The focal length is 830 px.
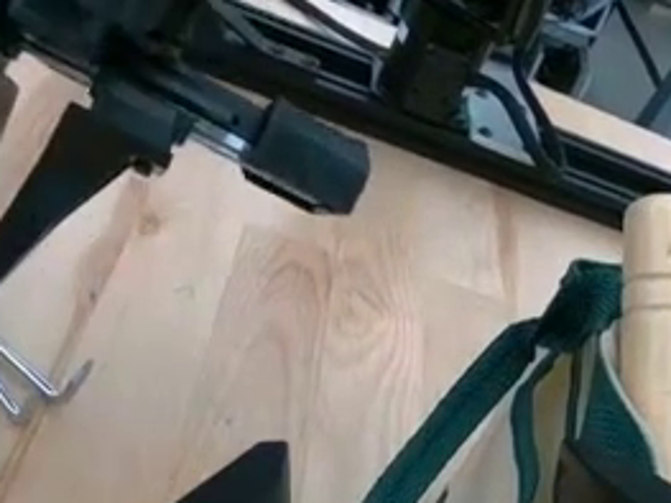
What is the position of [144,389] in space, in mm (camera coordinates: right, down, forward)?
(-70, 51, 301)

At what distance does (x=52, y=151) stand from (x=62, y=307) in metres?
0.11

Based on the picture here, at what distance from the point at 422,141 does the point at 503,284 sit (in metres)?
0.12

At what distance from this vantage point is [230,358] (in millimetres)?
330

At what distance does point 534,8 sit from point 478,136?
8.0 cm

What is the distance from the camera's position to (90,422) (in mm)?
282

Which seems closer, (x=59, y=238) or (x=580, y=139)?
(x=59, y=238)

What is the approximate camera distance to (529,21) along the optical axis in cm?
47.8

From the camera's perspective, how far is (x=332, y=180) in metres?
0.23

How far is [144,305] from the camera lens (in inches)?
13.20

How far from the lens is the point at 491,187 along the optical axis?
0.52 metres

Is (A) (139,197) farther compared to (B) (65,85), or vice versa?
(B) (65,85)

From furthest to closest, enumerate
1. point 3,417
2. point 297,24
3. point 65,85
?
1. point 297,24
2. point 65,85
3. point 3,417

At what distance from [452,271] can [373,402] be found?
0.12 meters

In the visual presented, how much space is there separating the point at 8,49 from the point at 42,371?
118 millimetres

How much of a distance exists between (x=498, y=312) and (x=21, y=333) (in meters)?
0.23

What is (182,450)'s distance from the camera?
0.941 feet

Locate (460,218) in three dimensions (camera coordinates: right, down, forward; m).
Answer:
(0.071, -0.018, 0.477)

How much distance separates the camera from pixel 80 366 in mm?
300

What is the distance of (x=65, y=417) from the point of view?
280 millimetres

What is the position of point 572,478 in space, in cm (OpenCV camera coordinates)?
(2.8, 2.7, 9.7)

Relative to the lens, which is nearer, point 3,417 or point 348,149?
point 348,149

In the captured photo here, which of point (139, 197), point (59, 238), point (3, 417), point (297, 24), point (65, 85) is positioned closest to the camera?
point (3, 417)
